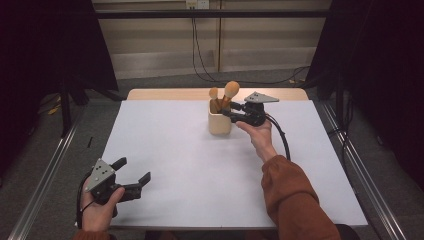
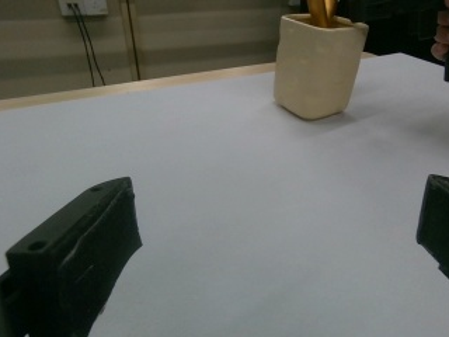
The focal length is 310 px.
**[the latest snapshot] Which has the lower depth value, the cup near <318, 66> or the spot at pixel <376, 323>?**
The spot at pixel <376, 323>

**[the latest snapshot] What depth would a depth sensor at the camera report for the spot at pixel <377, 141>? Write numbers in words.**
Thirteen inches

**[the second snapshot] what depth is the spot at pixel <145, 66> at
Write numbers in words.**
Fifty-nine inches

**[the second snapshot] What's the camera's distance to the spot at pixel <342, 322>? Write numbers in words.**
Seven inches

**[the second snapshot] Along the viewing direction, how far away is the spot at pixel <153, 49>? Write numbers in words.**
Fifty-eight inches

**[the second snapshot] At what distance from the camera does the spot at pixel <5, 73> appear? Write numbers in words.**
Forty-nine inches

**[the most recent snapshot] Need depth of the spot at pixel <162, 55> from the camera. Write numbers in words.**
Fifty-nine inches

